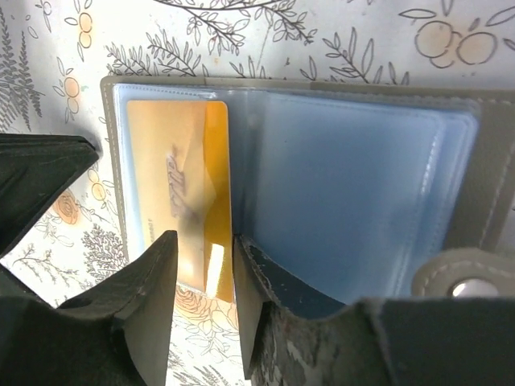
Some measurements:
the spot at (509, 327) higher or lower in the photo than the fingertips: lower
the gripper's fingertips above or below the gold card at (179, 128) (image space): below
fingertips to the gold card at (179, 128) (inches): 1.9
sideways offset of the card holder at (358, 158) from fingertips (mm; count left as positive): -50
